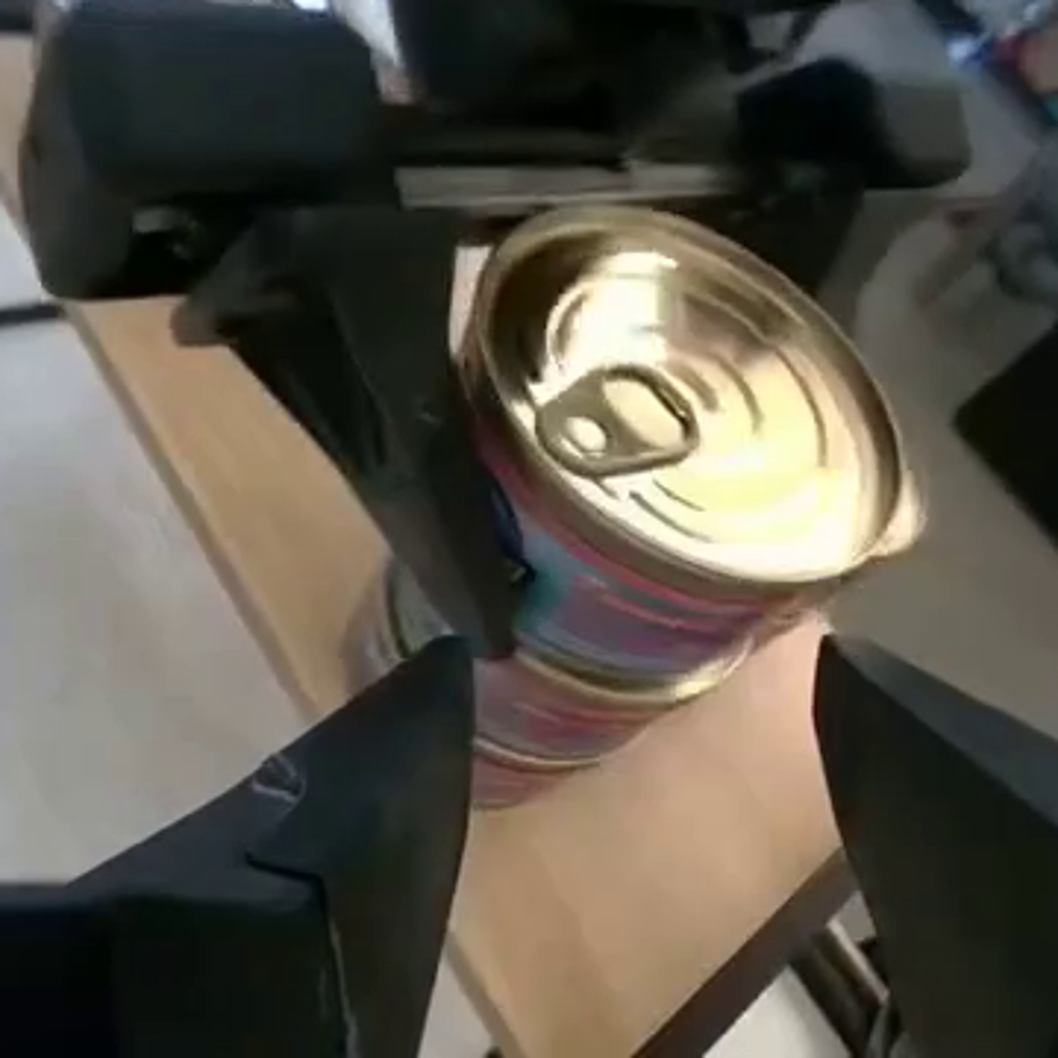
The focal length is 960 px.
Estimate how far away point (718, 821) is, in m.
0.302
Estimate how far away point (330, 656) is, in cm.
27.3
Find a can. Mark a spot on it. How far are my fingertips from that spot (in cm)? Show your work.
Where the fingertips would meet: pixel (668, 692), depth ≈ 10.9 cm
Can: pixel (689, 445), depth ≈ 15.9 cm
Forward = object depth - fingertip depth = 15.9 - 10.9 = 5.0 cm
Right of the fingertips ≈ 0.8 cm
Down from the fingertips ≈ -3.2 cm
Straight-line distance = √(forward² + right² + down²) = √(5.0² + 0.8² + (-3.2)²) = 6.0 cm
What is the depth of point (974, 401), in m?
2.466
